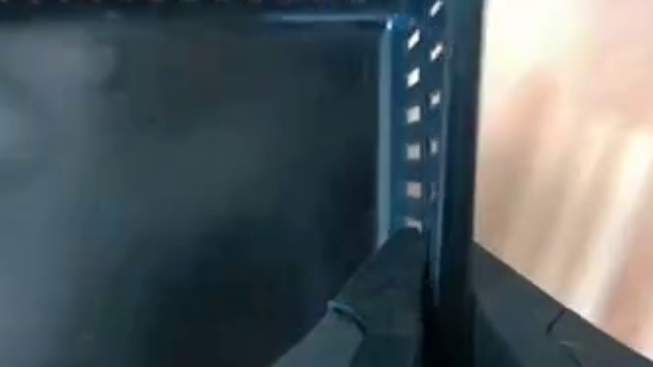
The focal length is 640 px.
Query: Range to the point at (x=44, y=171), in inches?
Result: 5.9 inches
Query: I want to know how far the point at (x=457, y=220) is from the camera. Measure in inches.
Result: 3.4 inches
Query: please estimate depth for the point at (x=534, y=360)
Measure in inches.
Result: 2.5 inches
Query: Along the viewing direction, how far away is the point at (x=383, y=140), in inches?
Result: 5.7 inches
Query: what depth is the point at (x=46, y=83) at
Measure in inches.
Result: 5.9 inches
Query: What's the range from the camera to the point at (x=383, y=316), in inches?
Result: 2.8 inches
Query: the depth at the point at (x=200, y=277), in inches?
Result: 5.8 inches
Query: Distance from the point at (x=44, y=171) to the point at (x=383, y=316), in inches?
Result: 4.2 inches
